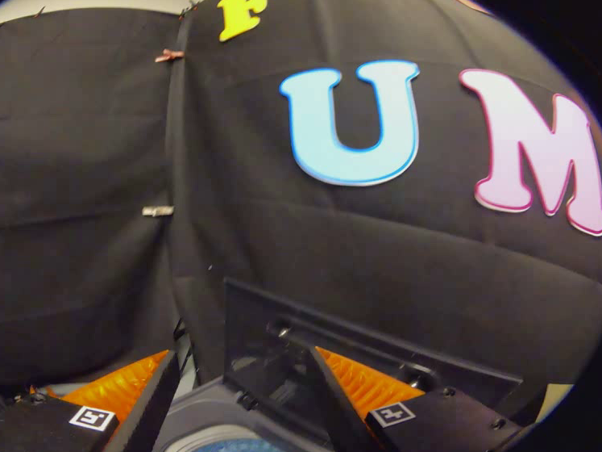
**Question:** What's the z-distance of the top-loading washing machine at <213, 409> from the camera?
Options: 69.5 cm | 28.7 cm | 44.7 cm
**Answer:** 28.7 cm

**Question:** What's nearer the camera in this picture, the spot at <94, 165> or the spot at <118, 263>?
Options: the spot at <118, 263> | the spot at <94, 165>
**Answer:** the spot at <94, 165>

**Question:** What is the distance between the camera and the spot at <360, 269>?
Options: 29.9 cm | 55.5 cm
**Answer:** 55.5 cm

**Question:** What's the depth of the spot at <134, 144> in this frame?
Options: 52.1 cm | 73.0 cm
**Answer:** 73.0 cm

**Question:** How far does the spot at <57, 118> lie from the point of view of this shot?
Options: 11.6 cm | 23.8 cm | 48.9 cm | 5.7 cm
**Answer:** 48.9 cm

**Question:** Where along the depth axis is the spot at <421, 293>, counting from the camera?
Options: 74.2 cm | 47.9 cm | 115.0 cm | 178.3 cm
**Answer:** 47.9 cm

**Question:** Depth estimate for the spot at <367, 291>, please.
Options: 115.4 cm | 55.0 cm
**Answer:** 55.0 cm

